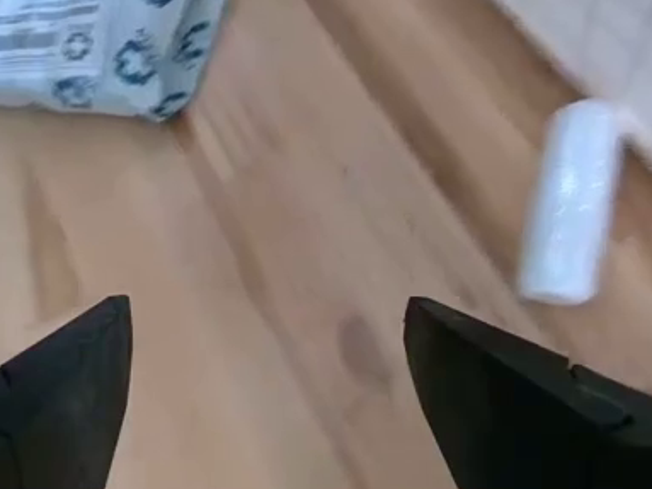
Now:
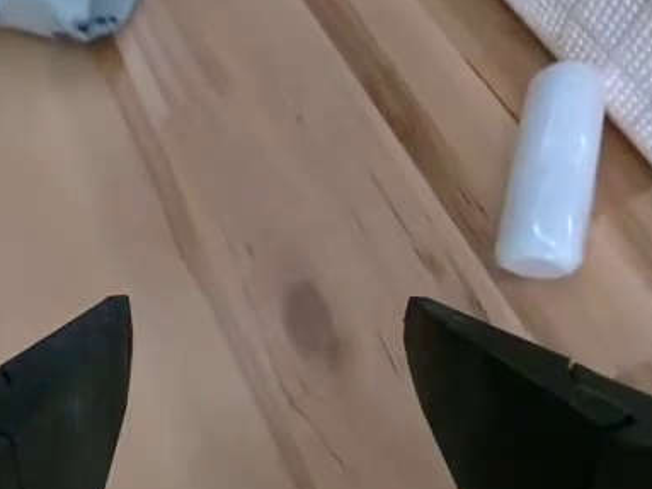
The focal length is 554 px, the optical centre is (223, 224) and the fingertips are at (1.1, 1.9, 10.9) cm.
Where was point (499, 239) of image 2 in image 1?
[521, 267]
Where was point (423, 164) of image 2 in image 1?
[459, 204]
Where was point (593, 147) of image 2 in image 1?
[608, 176]
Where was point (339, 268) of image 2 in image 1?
[385, 304]
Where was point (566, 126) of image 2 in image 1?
[579, 158]
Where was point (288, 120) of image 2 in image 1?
[336, 171]
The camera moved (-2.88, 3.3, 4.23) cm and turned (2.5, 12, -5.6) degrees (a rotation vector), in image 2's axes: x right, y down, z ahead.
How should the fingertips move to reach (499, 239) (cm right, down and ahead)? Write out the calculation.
In image 1: (521, 267)
Lens distortion: small
With the camera's turn undone = (521, 267) rotated by (-2.5, -12, 5.6) degrees = (380, 308)
Shift in x = 380 − 499 = -119 px
Pixels from centre = 380 − 223 = 157 px
Depth = (focal length × move right − pixels from centre × move ahead) ÷ shift = (554 × (-2.88) − 157 × 4.23) ÷ (-119) = (-1595.52 − 664.11) ÷ (-119) = -2259.63 ÷ (-119) = 19.0 cm
Right of the camera = (x − centre x) × depth ÷ focal length = (499 − 223) × 19.0 ÷ 554 = 9.5 cm
Down from the camera = (y − centre y) × depth ÷ focal length = (239 − 224) × 19.0 ÷ 554 = 0.5 cm
From the fingertips = (right, down, depth) − fingertips = (9.5, 0.5, 19.0) − (1.1, 1.9, 10.9) = (8.4, -1.4, 8.1) cm
Would closing now pinch that exact spot? no
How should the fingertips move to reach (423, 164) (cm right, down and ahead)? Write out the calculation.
In image 1: (459, 204)
Lens distortion: small
With the camera's turn undone = (459, 204) rotated by (-2.5, -12, 5.6) degrees = (331, 245)
Shift in x = 331 − 423 = -92 px
Pixels from centre = 331 − 223 = 108 px
Depth = (focal length × move right − pixels from centre × move ahead) ÷ shift = (554 × (-2.88) − 108 × 4.23) ÷ (-92) = (-1595.52 − 456.84) ÷ (-92) = -2052.36 ÷ (-92) = 22.3 cm
Right of the camera = (x − centre x) × depth ÷ focal length = (423 − 223) × 22.3 ÷ 554 = 8.1 cm
Down from the camera = (y − centre y) × depth ÷ focal length = (164 − 224) × 22.3 ÷ 554 = -2.4 cm
From the fingertips = (right, down, depth) − fingertips = (8.1, -2.4, 22.3) − (1.1, 1.9, 10.9) = (7.0, -4.3, 11.4) cm
Would closing now pinch that exact spot? no
